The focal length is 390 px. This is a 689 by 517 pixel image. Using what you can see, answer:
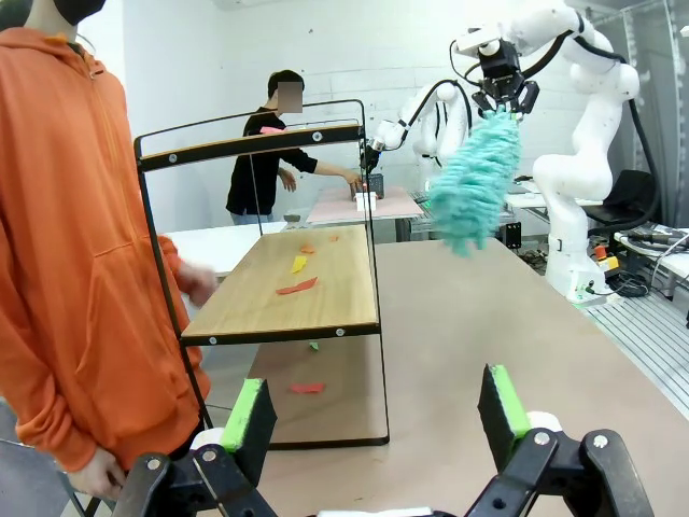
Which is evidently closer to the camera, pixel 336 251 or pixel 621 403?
pixel 621 403

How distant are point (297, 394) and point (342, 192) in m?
2.208

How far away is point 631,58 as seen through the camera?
2679mm

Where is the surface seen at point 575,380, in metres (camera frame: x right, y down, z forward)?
(0.324, 0.163, 0.465)

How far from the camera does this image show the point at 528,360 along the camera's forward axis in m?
0.533

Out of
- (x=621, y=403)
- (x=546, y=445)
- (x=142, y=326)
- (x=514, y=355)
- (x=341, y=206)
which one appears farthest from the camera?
(x=341, y=206)

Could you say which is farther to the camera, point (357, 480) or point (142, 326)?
point (142, 326)

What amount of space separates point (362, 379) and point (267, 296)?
19.8cm

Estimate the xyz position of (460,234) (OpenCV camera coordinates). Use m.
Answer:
(0.126, -0.033, 0.414)

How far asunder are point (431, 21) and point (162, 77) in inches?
101.92

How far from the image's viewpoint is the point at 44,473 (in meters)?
1.251

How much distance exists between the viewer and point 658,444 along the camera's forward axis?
31.4 cm

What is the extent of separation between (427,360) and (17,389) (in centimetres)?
56.6

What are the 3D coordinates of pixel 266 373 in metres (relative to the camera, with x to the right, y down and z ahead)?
(-0.120, 0.167, 0.576)

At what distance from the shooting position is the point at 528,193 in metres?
2.234

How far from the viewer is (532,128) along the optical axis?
3.503 m

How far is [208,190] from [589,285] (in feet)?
8.643

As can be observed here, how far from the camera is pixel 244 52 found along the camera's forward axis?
3262mm

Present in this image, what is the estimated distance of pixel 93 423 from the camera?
412mm

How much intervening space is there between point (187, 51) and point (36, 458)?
9.208 feet

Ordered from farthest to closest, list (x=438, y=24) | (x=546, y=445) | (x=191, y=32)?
(x=438, y=24), (x=191, y=32), (x=546, y=445)

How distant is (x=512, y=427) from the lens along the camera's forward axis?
0.097 meters

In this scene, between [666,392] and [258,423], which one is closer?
[258,423]
